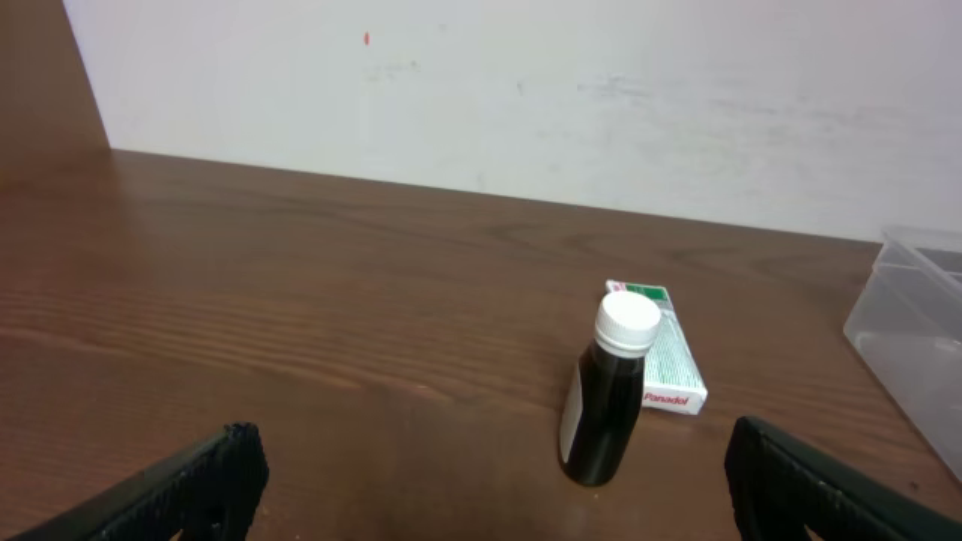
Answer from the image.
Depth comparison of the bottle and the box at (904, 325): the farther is the box.
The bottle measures 3.7cm across.
